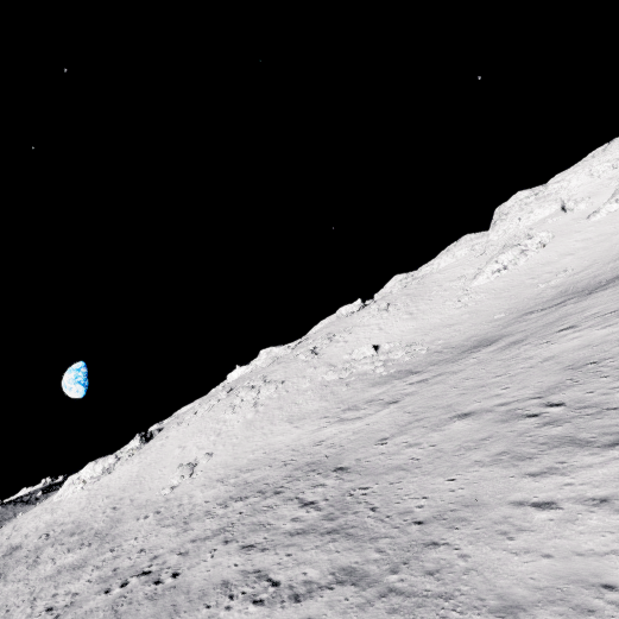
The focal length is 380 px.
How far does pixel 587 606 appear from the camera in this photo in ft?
26.0

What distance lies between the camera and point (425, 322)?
45.1m

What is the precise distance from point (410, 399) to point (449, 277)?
1393 inches

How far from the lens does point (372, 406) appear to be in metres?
28.3

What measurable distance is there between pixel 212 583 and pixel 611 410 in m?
15.6

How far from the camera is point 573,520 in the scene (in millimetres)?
10117

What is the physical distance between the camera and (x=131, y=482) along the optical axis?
128 feet

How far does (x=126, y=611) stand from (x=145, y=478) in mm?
25352

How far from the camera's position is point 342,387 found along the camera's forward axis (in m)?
36.6

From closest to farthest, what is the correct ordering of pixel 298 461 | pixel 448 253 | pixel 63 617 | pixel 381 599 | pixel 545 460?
pixel 381 599 → pixel 545 460 → pixel 63 617 → pixel 298 461 → pixel 448 253

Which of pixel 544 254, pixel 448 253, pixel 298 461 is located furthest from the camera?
pixel 448 253

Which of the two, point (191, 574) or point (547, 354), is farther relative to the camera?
point (547, 354)

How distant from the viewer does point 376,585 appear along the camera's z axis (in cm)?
1069

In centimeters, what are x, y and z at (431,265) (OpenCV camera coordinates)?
(2114, -765, 6762)

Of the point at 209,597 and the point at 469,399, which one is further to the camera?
the point at 469,399

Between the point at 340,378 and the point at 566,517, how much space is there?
28.7 m

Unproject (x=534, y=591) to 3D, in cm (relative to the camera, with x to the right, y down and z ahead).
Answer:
(483, 611, 868)

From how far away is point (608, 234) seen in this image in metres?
43.0

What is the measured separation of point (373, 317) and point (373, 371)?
53.3ft

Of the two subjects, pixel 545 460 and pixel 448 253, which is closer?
pixel 545 460

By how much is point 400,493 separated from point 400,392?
46.4 ft

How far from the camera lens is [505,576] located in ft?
30.6

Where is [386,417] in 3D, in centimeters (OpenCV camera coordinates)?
(474, 677, 2422)
